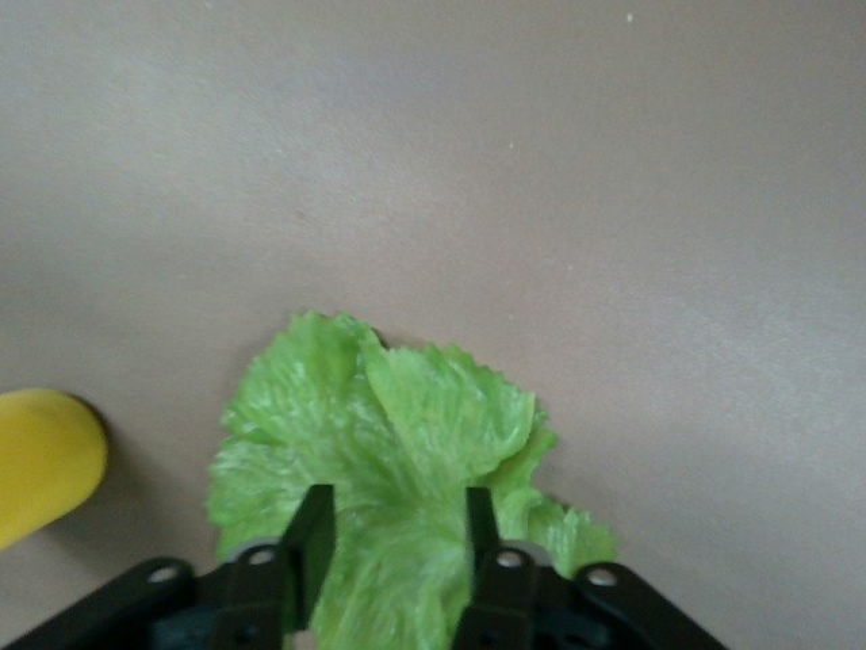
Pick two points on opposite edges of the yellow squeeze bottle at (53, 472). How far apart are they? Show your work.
Real size ≈ 4.4 cm
Endpoints: (53, 390), (53, 519)
Apparent size = 519 − 390 = 129 px
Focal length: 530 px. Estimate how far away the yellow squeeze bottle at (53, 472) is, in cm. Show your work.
Distance from the camera = focal length × real size ÷ apparent size = 530 × 4.4 ÷ 129 = 18.1 cm
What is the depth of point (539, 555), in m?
0.13
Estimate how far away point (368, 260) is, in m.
0.19
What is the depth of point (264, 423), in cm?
18.1
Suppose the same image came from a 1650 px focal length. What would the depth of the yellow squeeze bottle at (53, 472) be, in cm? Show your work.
Distance from the camera = focal length × real size ÷ apparent size = 1650 × 4.4 ÷ 129 = 56.3 cm
